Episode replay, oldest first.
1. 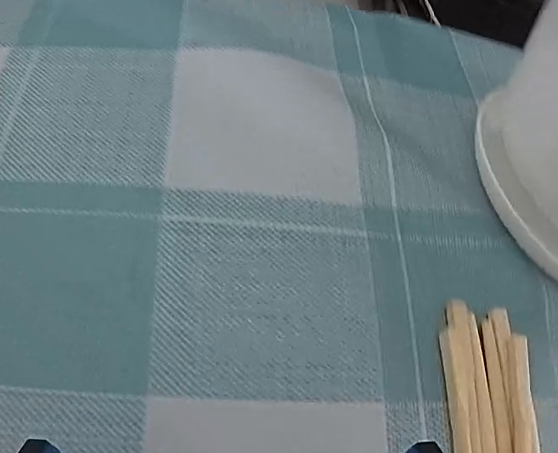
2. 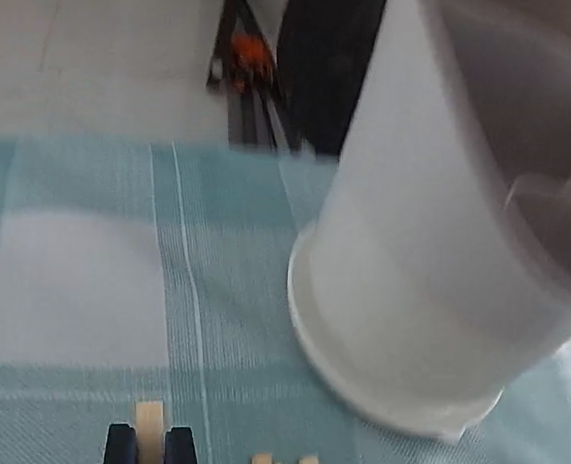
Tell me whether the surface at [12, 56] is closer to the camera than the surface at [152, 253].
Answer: no
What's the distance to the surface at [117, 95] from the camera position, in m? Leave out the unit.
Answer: 0.982
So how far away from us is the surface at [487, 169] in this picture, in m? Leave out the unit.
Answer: 0.112
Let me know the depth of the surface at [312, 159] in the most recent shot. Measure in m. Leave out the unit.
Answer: 0.296
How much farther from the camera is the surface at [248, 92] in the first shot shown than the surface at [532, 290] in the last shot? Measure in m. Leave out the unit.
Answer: 0.085
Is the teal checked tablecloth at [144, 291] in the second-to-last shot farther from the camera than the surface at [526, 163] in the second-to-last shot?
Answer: no
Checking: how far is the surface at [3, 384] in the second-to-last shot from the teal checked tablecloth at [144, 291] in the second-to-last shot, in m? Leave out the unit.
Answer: 0.050
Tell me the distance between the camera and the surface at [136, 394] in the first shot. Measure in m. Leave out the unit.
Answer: 0.134
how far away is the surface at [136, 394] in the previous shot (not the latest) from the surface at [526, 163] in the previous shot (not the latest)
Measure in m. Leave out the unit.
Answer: 0.154
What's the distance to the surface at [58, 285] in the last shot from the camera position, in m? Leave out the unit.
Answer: 0.182
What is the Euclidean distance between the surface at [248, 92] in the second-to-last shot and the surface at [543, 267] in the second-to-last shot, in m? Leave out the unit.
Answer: 0.133
